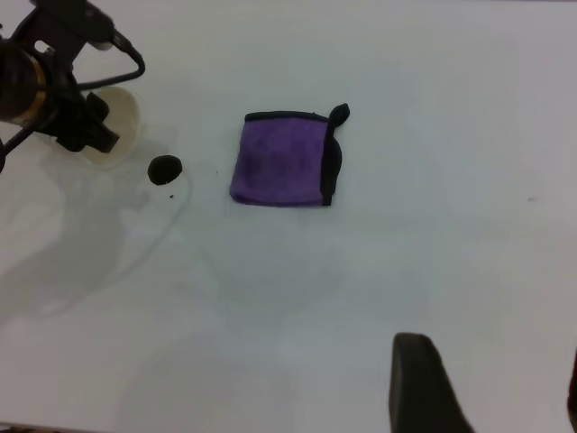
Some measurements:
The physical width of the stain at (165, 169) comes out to 4 cm.
